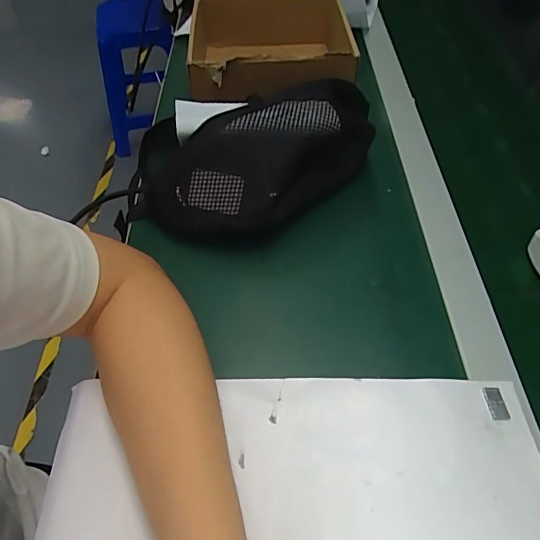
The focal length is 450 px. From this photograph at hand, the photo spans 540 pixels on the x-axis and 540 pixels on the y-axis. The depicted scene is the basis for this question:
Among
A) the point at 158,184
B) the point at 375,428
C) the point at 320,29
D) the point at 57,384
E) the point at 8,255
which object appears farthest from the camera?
the point at 57,384

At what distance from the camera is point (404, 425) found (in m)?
0.320

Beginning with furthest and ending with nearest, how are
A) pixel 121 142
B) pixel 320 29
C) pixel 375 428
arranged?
1. pixel 121 142
2. pixel 320 29
3. pixel 375 428

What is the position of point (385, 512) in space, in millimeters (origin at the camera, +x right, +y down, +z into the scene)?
(75, 158, 285)

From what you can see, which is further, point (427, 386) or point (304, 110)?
point (304, 110)

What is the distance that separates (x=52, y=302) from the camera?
0.885ft

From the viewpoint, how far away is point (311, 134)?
0.432 metres

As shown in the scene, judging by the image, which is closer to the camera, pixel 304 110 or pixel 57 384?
pixel 304 110

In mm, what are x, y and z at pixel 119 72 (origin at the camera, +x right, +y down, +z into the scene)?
(-725, -940, 2191)

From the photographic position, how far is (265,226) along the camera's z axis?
0.442 metres

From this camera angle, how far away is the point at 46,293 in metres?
0.267

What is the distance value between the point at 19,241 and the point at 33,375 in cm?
107.5

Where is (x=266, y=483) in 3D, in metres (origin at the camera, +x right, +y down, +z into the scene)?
(-0.002, 0.147, 0.300)

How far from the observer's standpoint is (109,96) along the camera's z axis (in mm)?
2090

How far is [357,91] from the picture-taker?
54.3cm

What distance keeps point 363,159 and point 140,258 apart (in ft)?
0.850

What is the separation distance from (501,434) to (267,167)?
0.966 ft

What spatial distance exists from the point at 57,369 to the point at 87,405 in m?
0.955

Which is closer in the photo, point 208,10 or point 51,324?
point 51,324

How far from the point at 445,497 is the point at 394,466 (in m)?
0.035

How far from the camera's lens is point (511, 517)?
28.1 centimetres

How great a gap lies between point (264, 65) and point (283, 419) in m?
0.418

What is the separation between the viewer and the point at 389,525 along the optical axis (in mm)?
280
